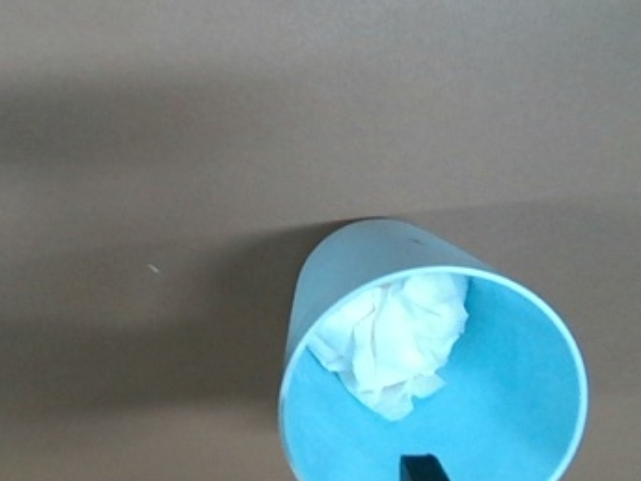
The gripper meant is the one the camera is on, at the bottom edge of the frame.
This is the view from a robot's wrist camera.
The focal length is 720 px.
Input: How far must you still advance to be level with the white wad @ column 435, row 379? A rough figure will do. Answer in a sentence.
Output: Depth-wise, along the approach, the white wad @ column 435, row 379 lies in front of the fingers by 0.07 m.
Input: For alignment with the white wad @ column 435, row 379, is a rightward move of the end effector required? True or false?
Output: true
